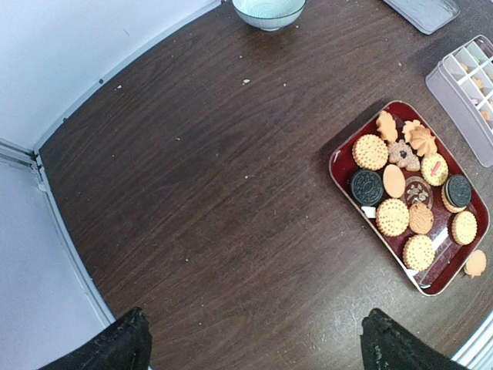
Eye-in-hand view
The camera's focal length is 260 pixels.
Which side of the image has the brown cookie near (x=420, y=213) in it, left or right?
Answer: Right
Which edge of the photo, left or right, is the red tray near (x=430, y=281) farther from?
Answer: Left
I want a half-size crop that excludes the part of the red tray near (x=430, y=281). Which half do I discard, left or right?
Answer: Right
